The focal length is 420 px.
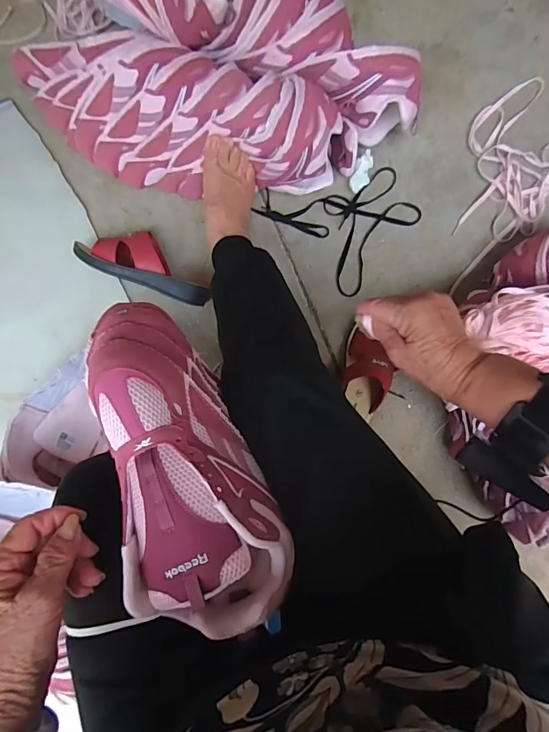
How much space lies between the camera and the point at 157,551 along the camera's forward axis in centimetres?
31.4

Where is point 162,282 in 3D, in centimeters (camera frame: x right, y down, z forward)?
(-17.6, -13.1, 66.6)

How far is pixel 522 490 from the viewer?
316 mm

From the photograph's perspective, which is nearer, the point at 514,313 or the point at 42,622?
the point at 42,622

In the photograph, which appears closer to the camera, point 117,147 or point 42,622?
point 42,622

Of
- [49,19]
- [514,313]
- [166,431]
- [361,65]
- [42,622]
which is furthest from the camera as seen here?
[49,19]

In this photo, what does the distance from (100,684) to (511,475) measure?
36.6 cm

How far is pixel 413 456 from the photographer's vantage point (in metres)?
0.716

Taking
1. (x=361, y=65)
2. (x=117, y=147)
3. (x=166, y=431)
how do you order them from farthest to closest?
(x=117, y=147), (x=361, y=65), (x=166, y=431)

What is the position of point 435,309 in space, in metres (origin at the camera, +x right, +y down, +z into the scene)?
(0.127, -0.044, 0.335)

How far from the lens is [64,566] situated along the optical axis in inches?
11.54

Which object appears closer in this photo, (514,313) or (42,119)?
(514,313)

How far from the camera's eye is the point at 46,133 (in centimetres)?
72.6

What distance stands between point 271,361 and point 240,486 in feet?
0.444

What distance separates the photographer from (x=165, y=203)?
73.3 centimetres

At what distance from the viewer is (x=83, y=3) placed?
698 millimetres

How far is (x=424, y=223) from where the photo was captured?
70.6cm

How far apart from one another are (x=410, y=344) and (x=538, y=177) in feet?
1.780

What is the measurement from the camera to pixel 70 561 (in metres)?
0.298

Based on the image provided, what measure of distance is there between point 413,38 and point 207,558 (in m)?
0.813

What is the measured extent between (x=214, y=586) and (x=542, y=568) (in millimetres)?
669

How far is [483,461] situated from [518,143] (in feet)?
1.966

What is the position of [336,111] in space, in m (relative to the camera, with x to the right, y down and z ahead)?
(0.087, -0.355, 0.592)
